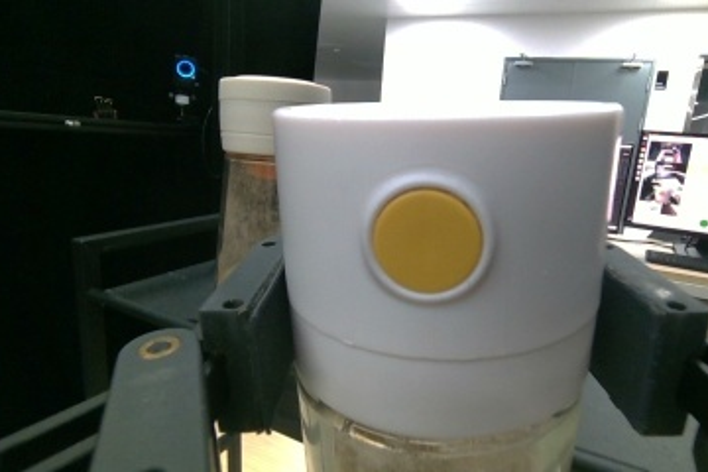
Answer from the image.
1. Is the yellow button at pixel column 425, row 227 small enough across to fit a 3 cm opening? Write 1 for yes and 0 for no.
1
